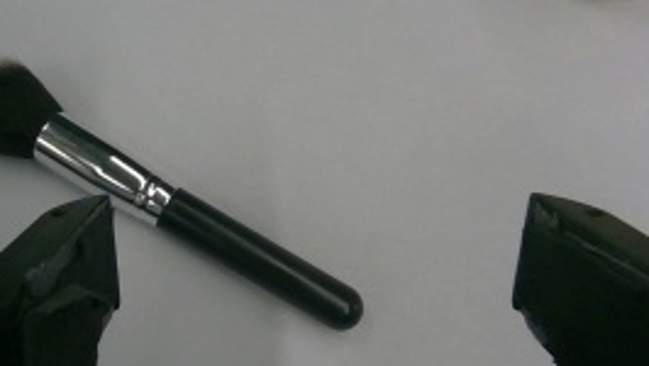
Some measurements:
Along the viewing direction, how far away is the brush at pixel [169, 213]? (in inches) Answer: Somewhere near 7.2 in.
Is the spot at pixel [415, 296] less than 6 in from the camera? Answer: no
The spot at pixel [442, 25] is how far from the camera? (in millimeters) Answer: It's about 259 mm away.
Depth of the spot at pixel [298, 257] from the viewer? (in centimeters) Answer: Depth: 19.1 cm.
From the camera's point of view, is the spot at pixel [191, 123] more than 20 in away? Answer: no
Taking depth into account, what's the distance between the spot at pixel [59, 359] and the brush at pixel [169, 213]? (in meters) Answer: I'd say 0.115 m.
